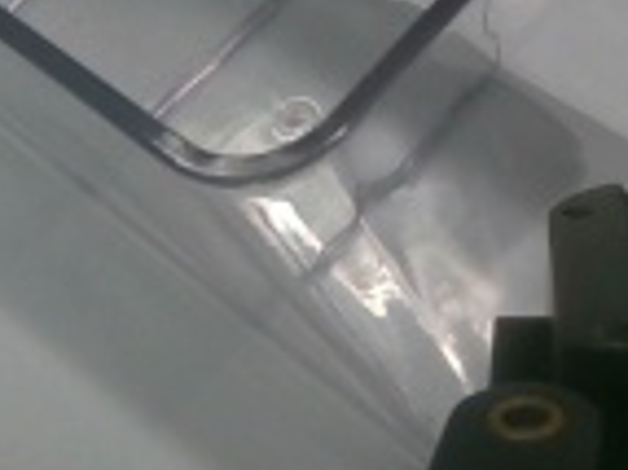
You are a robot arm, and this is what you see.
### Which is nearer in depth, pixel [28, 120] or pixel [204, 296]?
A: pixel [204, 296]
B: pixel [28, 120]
A

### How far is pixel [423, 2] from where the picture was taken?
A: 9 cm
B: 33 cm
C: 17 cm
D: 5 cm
C

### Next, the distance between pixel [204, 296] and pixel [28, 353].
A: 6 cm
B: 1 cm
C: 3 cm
C

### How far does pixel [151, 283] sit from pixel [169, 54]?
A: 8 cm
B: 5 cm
B

